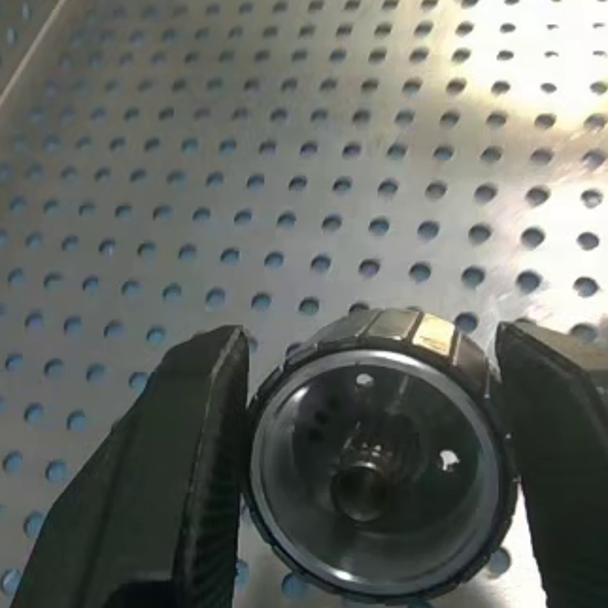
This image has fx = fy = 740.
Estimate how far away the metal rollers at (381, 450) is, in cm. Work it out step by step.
Real span ~ 3.9 cm
Edge pixels: (381, 310), (381, 601)
Span in pixels = 601 - 310 = 291 px
Distance = focal length * real span / span in pixels = 740 * 3.9 / 291 = 9.9 cm
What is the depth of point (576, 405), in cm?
7.4
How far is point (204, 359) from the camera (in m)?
0.088
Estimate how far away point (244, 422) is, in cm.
9.7
